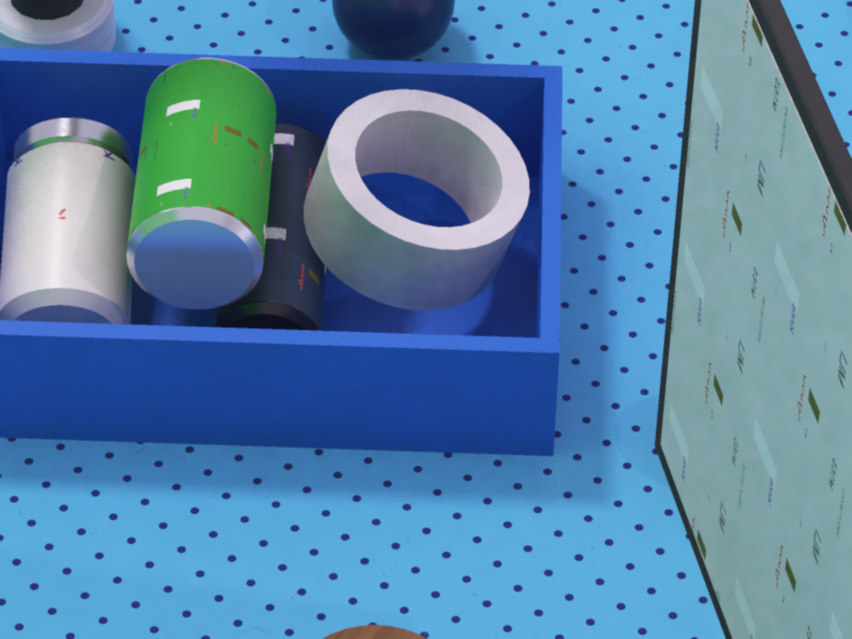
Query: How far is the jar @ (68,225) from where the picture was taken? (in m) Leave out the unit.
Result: 1.74
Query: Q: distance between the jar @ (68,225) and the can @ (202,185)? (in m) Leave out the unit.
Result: 0.08
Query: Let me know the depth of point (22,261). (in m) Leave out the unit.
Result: 1.74
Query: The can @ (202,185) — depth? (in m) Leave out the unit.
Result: 1.70
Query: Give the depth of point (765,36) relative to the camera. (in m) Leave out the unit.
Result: 1.27
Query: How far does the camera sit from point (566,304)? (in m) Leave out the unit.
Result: 1.81
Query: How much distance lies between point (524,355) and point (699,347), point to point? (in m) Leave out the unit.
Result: 0.26
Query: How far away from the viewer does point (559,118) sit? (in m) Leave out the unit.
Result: 1.80
